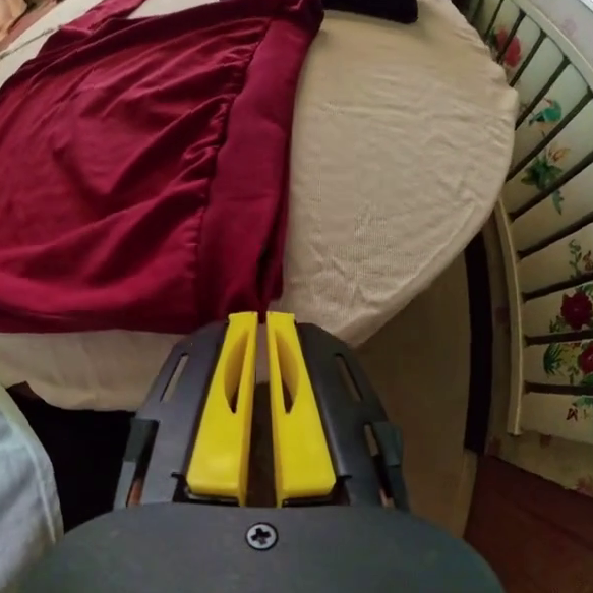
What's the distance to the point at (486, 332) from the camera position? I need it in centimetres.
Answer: 83 centimetres.
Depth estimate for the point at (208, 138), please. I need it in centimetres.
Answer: 21 centimetres.
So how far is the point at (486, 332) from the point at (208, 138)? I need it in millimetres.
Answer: 960 millimetres.
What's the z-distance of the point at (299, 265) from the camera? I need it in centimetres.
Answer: 21 centimetres.
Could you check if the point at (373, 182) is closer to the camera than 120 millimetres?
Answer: No.
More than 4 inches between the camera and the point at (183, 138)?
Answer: Yes.
